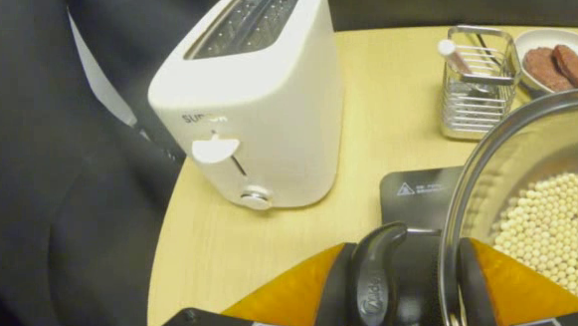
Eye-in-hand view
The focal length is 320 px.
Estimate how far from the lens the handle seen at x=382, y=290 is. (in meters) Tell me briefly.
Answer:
That's 0.115 m.
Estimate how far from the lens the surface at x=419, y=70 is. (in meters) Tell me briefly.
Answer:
That's 0.430 m.
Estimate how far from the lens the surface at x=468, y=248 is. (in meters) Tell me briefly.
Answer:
That's 0.123 m.
